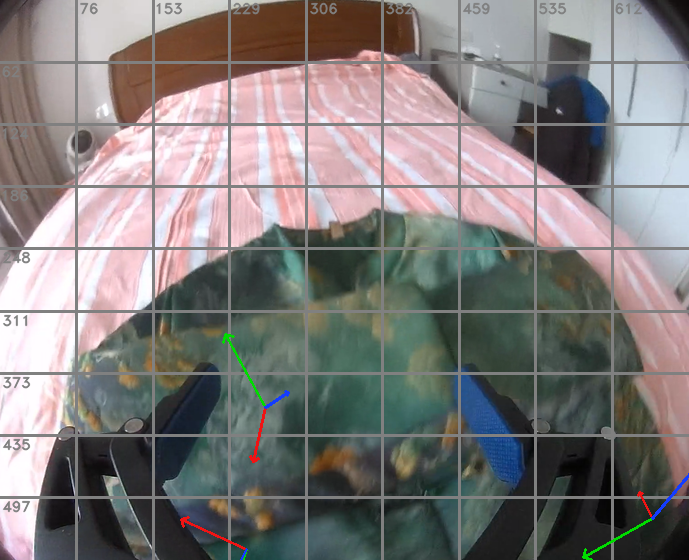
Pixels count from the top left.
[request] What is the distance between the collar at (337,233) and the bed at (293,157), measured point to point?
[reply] 12.6 in
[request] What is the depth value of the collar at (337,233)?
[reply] 14.1 in
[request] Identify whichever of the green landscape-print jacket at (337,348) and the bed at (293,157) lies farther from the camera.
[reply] the bed
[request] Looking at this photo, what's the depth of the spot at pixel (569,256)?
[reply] 10.4 in
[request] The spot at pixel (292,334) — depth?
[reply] 8.1 in
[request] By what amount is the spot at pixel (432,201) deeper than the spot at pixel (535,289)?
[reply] 8.0 in
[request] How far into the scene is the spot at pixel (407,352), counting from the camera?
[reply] 7.3 in
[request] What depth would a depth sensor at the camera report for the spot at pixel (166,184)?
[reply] 21.0 in
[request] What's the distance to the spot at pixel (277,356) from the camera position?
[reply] 7.6 in
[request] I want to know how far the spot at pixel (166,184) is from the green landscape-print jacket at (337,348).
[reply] 23.5 in
